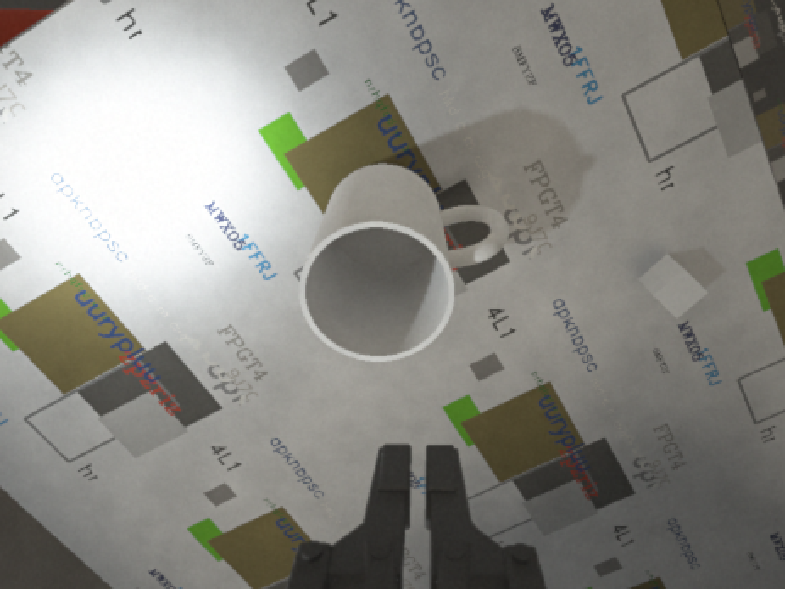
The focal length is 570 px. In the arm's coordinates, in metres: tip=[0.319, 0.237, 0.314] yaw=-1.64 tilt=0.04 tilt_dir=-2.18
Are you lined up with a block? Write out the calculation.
Block: at (672, 286)
Going straight down, the gripper lands at: (409, 206)
Error right in the image ≈ 0.180 m
Error up in the image ≈ -0.049 m
Image right, in the arm's axes = (cos(yaw), sin(yaw)) = (cos(-1.64), sin(-1.64)) = (-0.069, -0.998)
Image up, in the arm's axes = (-sin(yaw), cos(yaw)) = (0.998, -0.069)
Move = error right × image right + error up × image up = 0.180 × (-0.069, -0.998) + (-0.049) × (0.998, -0.069) = (-0.061, -0.176) m
New position = tip + move = (0.319, 0.237) + (-0.061, -0.176) = (0.258, 0.061) m
Distance to move = √((-0.061)² + (-0.176)²) = 0.186 m
Lined up (within 0.02 m)? 0.186 ≥ 0.02, so no
